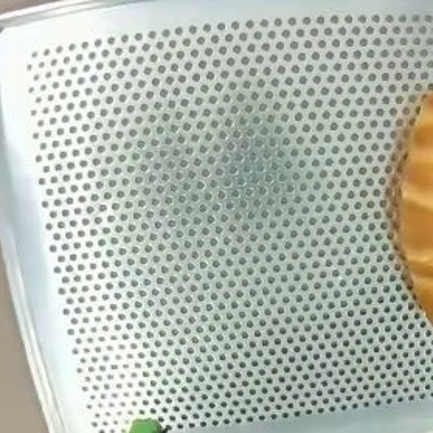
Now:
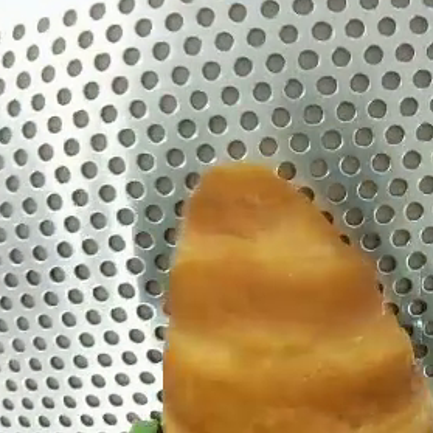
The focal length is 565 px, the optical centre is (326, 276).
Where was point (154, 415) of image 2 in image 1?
[374, 213]
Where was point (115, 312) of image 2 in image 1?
[365, 156]
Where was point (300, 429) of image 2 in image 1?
out of view
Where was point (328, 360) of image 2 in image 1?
out of view
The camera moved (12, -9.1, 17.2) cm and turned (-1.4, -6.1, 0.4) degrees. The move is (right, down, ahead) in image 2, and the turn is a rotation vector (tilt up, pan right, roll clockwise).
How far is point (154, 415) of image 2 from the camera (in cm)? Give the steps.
In image 1: (374, 213)
Lens distortion: too large to triangulate
Depth ≈ 16.8 cm
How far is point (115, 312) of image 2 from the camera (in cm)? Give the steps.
In image 1: (365, 156)
Lens distortion: too large to triangulate
Depth ≈ 15.7 cm
